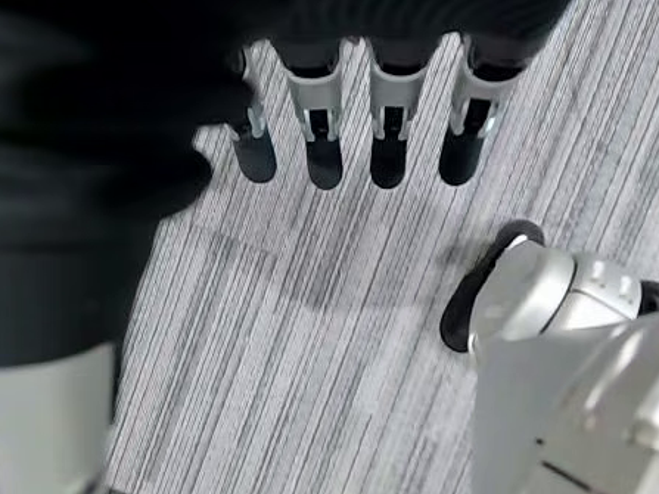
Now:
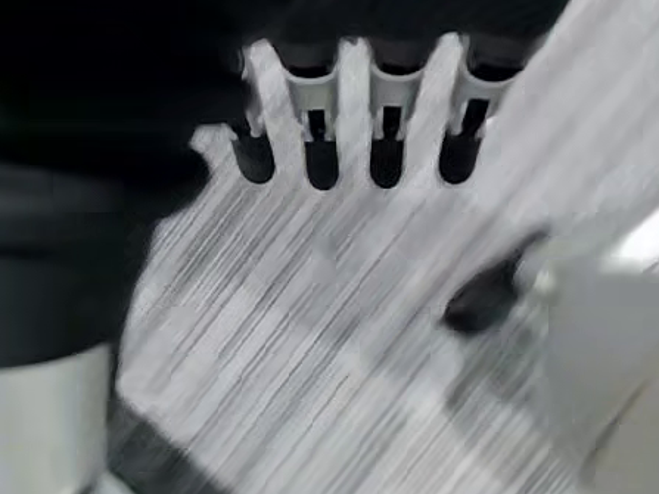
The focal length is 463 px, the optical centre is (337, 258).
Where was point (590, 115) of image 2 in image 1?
hidden
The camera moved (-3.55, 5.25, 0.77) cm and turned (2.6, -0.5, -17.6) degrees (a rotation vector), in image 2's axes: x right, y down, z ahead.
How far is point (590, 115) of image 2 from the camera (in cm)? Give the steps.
Same point in image 1: hidden, so can't triangulate
Estimated depth ≈ 57.9 cm
